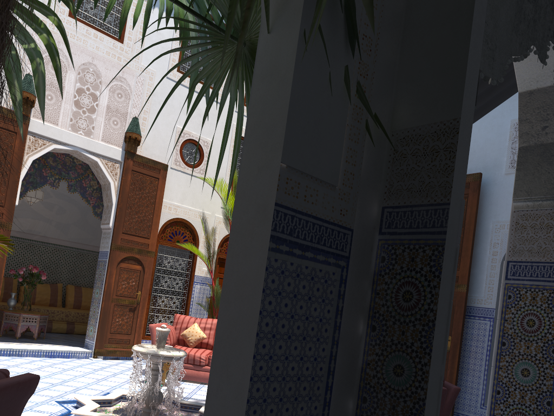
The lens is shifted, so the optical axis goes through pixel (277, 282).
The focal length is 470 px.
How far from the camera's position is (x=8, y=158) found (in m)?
4.85

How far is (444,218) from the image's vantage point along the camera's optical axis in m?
1.41

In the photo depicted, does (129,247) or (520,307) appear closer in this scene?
(520,307)

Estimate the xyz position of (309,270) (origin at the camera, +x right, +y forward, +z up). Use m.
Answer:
(0.09, 1.36, 0.04)

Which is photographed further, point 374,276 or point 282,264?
point 374,276

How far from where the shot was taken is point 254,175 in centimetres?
112

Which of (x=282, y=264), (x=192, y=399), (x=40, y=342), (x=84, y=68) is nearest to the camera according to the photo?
(x=282, y=264)

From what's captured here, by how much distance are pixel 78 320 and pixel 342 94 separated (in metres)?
6.62

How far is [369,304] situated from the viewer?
157cm

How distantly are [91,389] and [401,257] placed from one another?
340 centimetres

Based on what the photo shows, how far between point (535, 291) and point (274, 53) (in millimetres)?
1722

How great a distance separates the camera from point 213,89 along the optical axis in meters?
1.97

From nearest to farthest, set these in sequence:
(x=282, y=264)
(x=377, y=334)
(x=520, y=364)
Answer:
(x=282, y=264), (x=377, y=334), (x=520, y=364)

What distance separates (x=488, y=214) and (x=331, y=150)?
391cm

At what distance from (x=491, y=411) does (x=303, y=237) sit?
1533mm

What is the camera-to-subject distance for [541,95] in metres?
2.21

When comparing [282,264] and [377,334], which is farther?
[377,334]

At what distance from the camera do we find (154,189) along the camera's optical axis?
19.6 feet

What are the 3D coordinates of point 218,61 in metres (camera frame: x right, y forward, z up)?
(-0.23, 1.83, 0.86)

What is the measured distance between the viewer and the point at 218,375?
3.66 feet

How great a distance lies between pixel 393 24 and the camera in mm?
1587

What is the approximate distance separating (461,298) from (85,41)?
497 cm

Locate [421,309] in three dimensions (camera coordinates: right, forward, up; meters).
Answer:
(0.43, 1.43, -0.08)
